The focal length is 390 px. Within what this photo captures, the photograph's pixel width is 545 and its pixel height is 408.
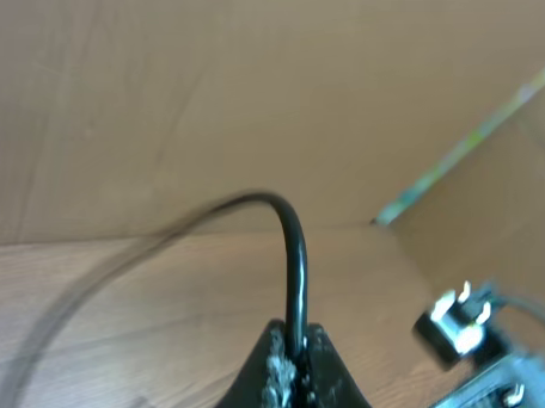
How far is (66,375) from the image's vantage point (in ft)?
1.62

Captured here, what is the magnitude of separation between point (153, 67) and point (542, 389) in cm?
44.4

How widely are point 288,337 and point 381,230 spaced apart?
106.4cm

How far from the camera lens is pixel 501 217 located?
34.52 inches

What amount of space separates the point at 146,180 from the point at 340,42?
33.5cm

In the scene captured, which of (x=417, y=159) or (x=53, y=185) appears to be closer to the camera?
(x=53, y=185)

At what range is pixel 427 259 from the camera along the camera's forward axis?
3.374 ft

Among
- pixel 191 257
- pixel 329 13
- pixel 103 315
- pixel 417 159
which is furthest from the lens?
pixel 417 159

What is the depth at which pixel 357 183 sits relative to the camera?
33.74 inches

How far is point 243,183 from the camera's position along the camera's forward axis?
0.68 m

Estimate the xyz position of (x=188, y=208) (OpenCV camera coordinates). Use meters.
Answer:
(-0.142, 0.007, 0.676)

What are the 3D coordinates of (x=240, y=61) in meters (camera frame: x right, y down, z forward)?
(-0.038, -0.173, 0.474)

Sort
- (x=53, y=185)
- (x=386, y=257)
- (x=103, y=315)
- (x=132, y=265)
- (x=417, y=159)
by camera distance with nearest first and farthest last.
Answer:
(x=53, y=185)
(x=103, y=315)
(x=132, y=265)
(x=417, y=159)
(x=386, y=257)

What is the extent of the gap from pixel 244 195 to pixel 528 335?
0.71 m

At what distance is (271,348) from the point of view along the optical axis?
0.247 ft

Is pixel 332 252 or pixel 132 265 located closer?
pixel 132 265

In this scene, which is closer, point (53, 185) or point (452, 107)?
point (53, 185)

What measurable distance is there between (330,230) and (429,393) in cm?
41.9

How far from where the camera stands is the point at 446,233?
38.84 inches

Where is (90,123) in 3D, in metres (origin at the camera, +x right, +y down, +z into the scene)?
(-0.210, -0.093, 0.464)

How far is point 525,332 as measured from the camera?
0.83 meters

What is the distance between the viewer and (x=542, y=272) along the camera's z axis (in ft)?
2.66
